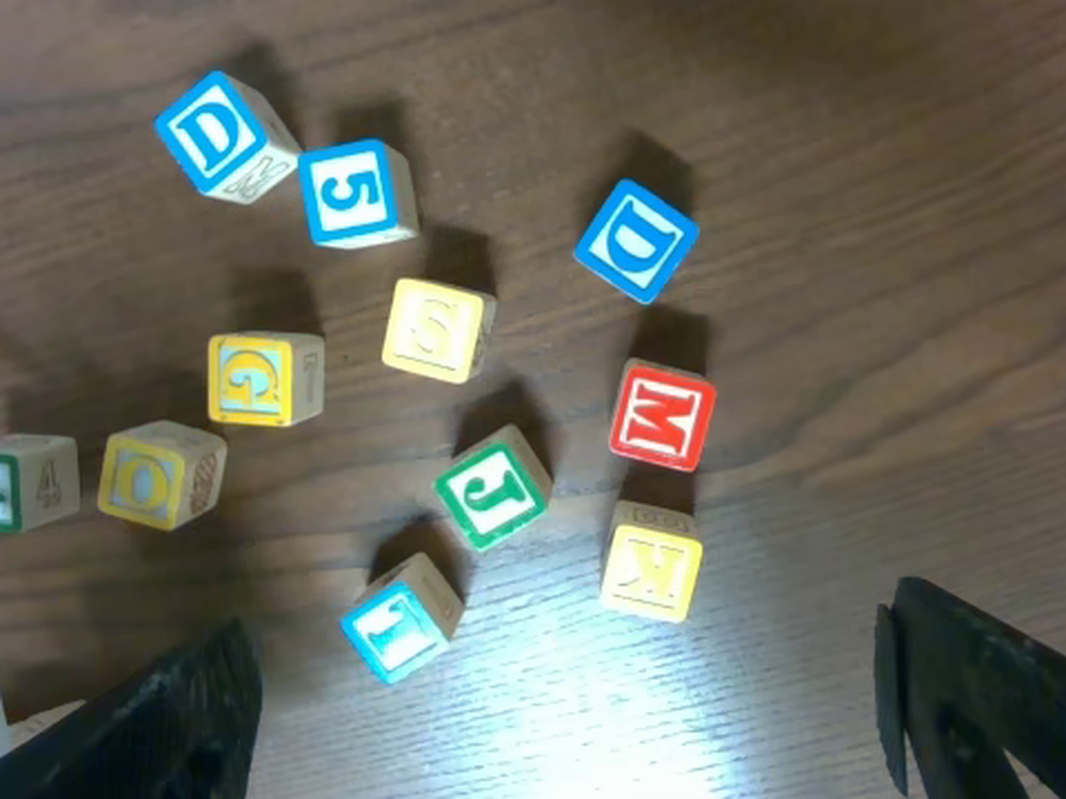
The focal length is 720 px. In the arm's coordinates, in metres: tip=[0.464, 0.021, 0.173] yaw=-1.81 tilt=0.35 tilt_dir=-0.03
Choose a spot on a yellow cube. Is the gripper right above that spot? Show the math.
Yellow cube: at (440, 314)
Where the gripper would land: (589, 448)
Error right in the picture ~ -0.049 m
Error up in the picture ~ 0.050 m
Picture right, in the arm's axes = (cos(yaw), sin(yaw)) = (cos(-1.81), sin(-1.81)) = (-0.237, -0.972)
Picture up, in the arm's axes = (-sin(yaw), cos(yaw)) = (0.972, -0.237)
Move = error right * picture right + error up * picture up = -0.049 * (-0.237, -0.972) + 0.050 * (0.972, -0.237) = (0.060, 0.036) m
Goal = tip + move = (0.464, 0.021) + (0.060, 0.036) = (0.524, 0.057) m
Length of the move = sqrt(0.060**2 + 0.036**2) = 0.070 m
Lined up (within 0.02 m)? 0.070 >= 0.02, so no
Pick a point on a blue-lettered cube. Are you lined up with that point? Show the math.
Blue-lettered cube: at (638, 240)
Where the gripper would land: (589, 448)
Error right in the picture ~ 0.016 m
Error up in the picture ~ 0.074 m
Picture right, in the arm's axes = (cos(yaw), sin(yaw)) = (cos(-1.81), sin(-1.81)) = (-0.237, -0.972)
Picture up, in the arm's axes = (-sin(yaw), cos(yaw)) = (0.972, -0.237)
Move = error right * picture right + error up * picture up = 0.016 * (-0.237, -0.972) + 0.074 * (0.972, -0.237) = (0.068, -0.033) m
Goal = tip + move = (0.464, 0.021) + (0.068, -0.033) = (0.532, -0.012) m
Length of the move = sqrt(0.068**2 + (-0.033)**2) = 0.076 m
Lined up (within 0.02 m)? 0.076 >= 0.02, so no
